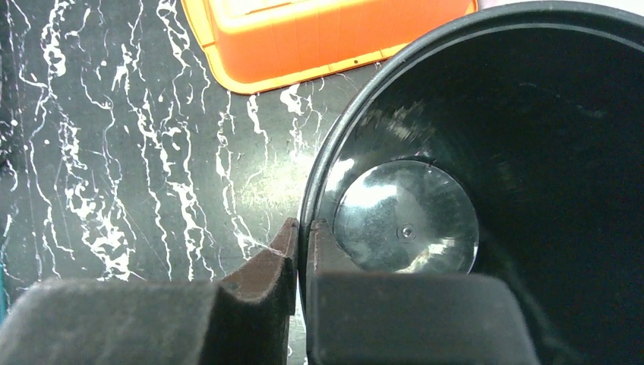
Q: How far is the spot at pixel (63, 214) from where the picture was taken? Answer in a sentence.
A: It's about 419 mm away.
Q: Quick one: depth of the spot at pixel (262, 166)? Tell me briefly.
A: Around 436 mm.
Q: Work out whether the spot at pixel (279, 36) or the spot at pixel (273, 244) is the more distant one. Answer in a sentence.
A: The spot at pixel (279, 36) is further.
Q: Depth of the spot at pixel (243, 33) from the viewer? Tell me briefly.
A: Estimated at 350 mm.
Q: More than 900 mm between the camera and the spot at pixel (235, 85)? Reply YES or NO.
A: NO
